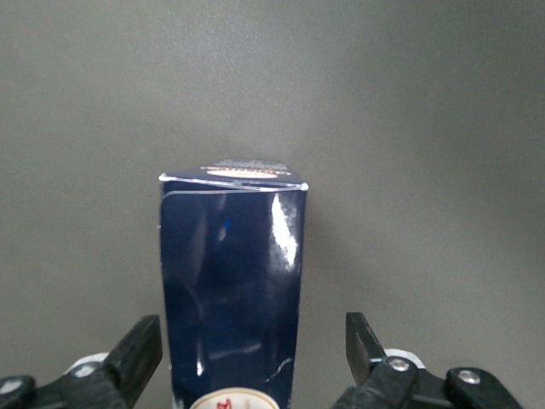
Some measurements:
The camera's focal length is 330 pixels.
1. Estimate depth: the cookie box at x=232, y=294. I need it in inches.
4.1 in.
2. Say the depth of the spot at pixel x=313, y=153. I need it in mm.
215 mm.
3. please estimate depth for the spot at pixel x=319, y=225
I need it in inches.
8.8 in.
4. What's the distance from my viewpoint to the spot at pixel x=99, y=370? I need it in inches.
4.2 in.
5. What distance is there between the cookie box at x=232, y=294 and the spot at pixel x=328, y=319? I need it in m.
0.151 m.
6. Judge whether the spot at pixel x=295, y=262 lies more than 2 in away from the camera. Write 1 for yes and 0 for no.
1
